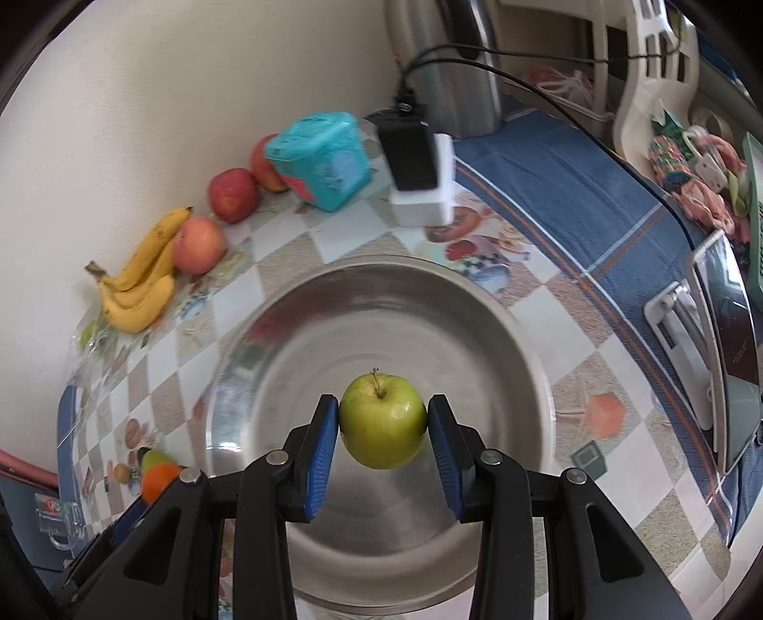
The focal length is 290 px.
Q: If the white block at [423, 210] and the green apple were lined up directly in front of the lens without changing how far each is from it, which would stay fully visible, the white block at [423, 210] or the green apple?
[a] the green apple
[b] the white block
A: a
Q: If this photo were flipped upside down, would the green apple appear below the white block at [423, 210]?
[a] no
[b] yes
A: a
Q: If a background remover erased everything farther away than the nearer of the green apple and the white block at [423, 210], would the green apple be erased?
[a] yes
[b] no
A: b
Q: If the items were numbered upward starting from the bottom of the picture, which of the green apple or the white block at [423, 210] gets the smaller number?
[a] the white block
[b] the green apple
A: b
